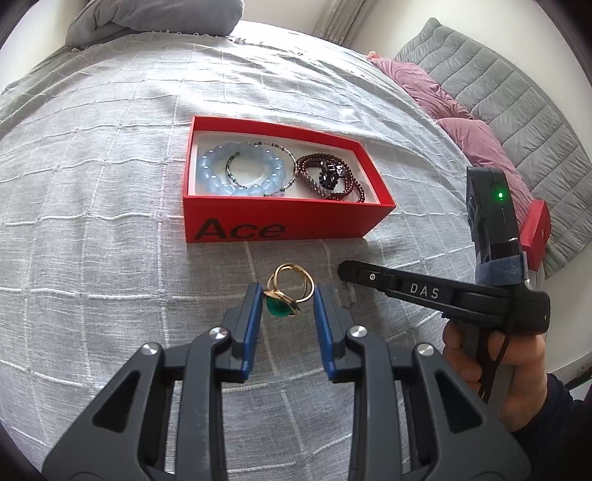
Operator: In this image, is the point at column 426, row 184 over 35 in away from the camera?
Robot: No
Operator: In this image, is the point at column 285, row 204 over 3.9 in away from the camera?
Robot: Yes
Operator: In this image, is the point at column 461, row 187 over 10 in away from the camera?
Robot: Yes
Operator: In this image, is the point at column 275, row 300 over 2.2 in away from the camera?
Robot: Yes
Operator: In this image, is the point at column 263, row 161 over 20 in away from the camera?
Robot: No
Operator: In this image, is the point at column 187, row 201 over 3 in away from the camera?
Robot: Yes
